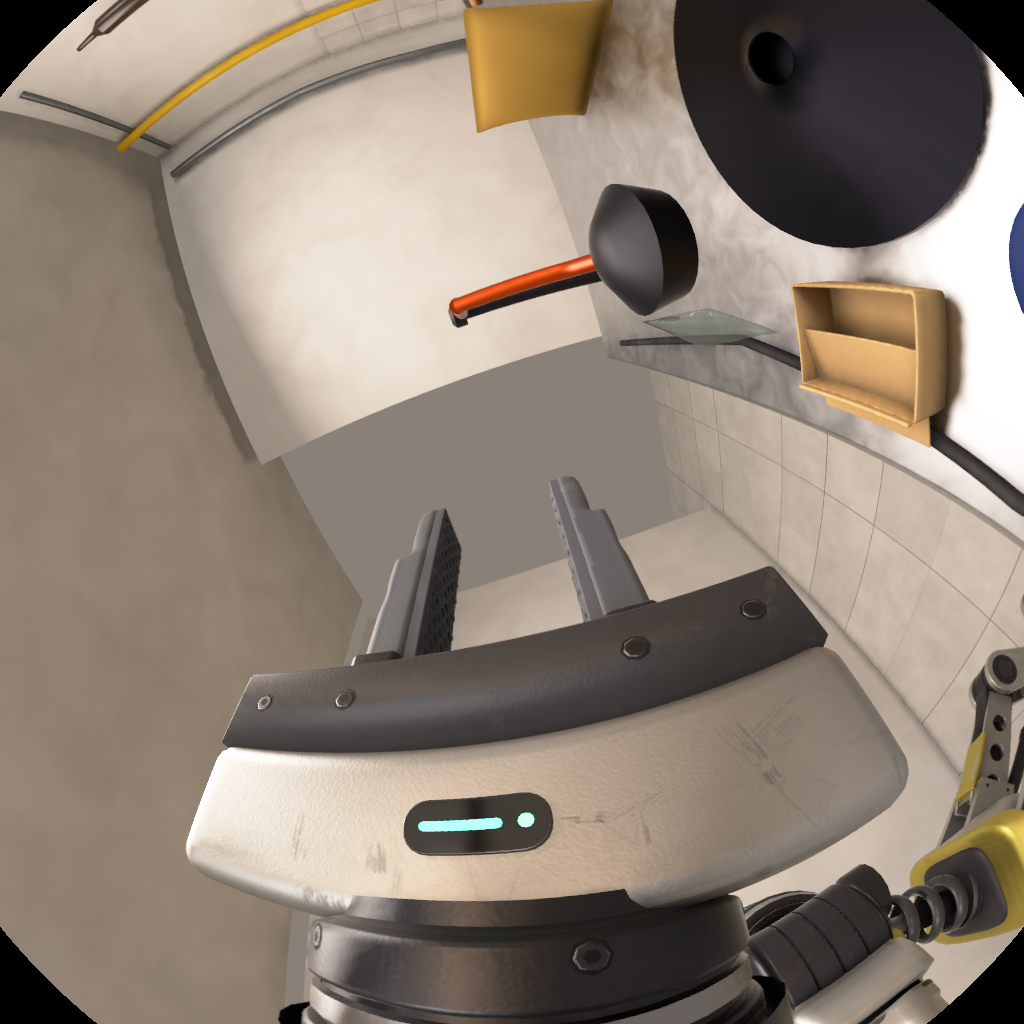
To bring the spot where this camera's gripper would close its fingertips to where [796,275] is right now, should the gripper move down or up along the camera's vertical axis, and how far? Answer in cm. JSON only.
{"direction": "up", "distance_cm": 25.6}

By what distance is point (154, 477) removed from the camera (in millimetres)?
1195

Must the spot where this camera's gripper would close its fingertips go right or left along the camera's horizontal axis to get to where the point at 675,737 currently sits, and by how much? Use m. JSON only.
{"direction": "right", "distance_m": 0.024}

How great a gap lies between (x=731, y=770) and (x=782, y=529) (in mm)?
2166

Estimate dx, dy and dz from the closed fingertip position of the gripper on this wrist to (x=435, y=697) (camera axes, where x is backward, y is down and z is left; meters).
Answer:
(0.095, 0.028, 0.009)

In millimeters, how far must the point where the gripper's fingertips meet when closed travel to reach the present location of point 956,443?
369

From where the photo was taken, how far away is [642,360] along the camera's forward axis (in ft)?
2.757

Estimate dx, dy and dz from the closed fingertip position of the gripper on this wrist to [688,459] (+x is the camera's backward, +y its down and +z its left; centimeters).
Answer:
(-252.6, -38.3, -128.6)

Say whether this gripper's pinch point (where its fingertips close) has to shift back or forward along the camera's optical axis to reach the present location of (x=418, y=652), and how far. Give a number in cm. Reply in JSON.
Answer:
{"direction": "back", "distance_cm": 6.5}

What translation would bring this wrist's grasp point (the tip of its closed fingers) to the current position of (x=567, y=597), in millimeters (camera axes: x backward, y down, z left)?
(-2083, 490, -323)

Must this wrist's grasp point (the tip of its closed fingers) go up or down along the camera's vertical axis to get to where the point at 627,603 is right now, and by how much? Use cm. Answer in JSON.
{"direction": "down", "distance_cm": 1.8}

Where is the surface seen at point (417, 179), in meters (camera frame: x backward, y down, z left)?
(-1.378, -1.571, 0.447)

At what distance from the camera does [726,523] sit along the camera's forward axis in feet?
7.553

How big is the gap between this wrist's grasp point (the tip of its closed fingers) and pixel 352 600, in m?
2.879

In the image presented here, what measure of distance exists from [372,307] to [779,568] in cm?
249.0

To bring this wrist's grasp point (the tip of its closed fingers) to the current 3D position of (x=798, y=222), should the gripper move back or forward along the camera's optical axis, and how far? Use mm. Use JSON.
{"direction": "forward", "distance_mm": 89}

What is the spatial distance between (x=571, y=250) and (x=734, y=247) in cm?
155.2

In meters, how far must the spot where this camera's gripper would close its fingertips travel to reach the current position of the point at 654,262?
0.224

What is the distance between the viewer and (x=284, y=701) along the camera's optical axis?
0.063 metres

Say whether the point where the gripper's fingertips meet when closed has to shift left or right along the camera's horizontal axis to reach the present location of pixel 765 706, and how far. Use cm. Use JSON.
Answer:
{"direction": "right", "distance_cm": 3.6}
